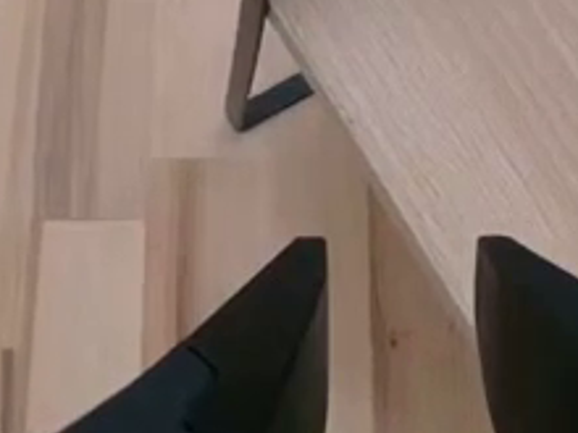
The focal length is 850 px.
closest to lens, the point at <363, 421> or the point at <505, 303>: the point at <505, 303>
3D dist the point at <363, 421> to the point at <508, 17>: 0.19 m
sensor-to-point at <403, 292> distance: 0.36 m
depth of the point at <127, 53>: 0.36 m
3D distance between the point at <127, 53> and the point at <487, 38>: 0.19 m
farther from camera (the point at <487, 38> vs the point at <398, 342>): the point at <398, 342>
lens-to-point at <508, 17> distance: 0.22 m
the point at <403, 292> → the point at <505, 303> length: 0.27 m
